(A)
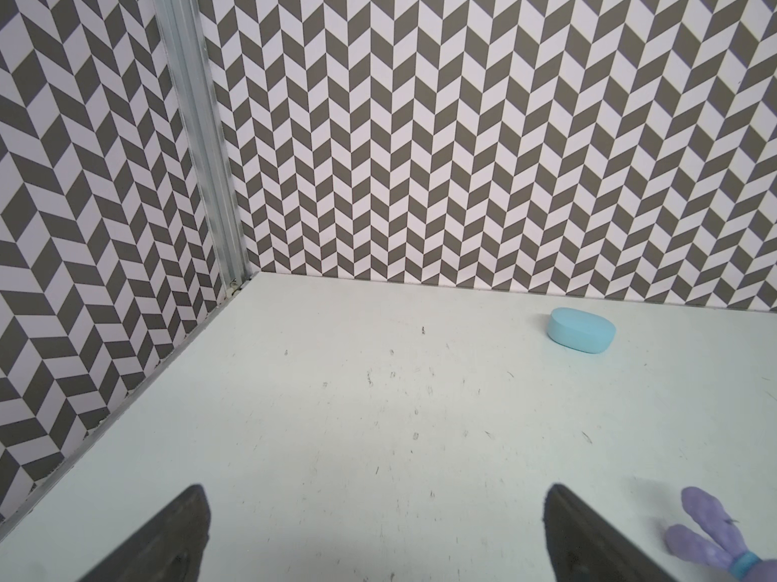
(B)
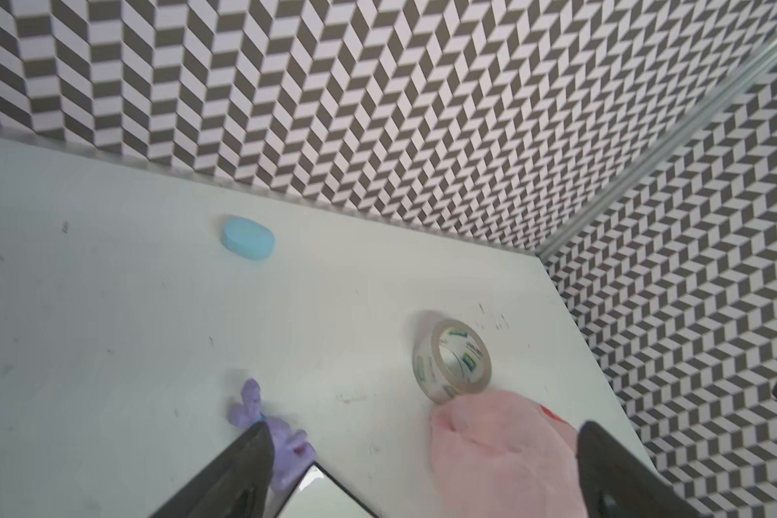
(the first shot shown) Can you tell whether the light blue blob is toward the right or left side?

right

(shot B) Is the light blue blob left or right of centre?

left

